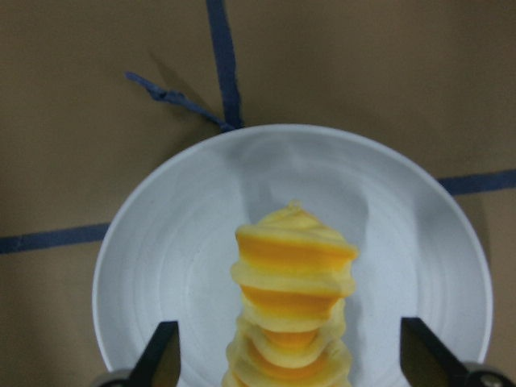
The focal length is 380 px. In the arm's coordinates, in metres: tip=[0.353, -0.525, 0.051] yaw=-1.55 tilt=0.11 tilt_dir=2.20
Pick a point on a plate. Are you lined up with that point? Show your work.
Plate: at (169, 251)
Going straight down, the gripper lands at: (287, 327)
Error right in the image ≈ -0.066 m
Error up in the image ≈ 0.017 m
Image right, in the arm's axes = (cos(yaw), sin(yaw)) = (cos(-1.55), sin(-1.55)) = (0.021, -1.000)
Image up, in the arm's axes = (-sin(yaw), cos(yaw)) = (1.000, 0.021)
Move = error right × image right + error up × image up = -0.066 × (0.021, -1.000) + 0.017 × (1.000, 0.021) = (0.016, 0.066) m
New position = tip + move = (0.353, -0.525) + (0.016, 0.066) = (0.369, -0.459) m
Distance to move = √(0.016² + 0.066²) = 0.068 m
Lined up (within 0.02 m)? 0.068 ≥ 0.02, so no
